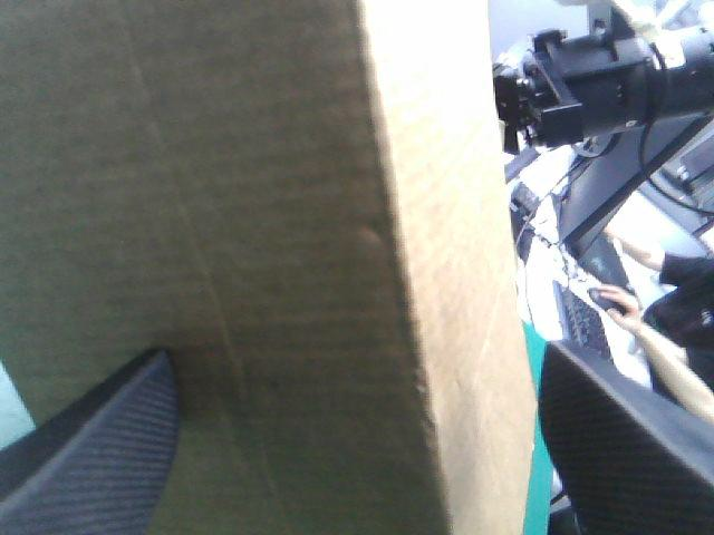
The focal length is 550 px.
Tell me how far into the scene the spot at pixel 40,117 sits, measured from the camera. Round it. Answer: 10 cm
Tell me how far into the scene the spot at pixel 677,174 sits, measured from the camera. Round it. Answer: 279 cm
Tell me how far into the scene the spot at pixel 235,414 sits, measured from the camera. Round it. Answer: 12 cm
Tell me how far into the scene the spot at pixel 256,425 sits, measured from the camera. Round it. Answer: 12 cm
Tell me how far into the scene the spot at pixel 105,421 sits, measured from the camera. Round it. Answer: 9 cm
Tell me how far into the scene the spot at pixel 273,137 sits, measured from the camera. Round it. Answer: 9 cm
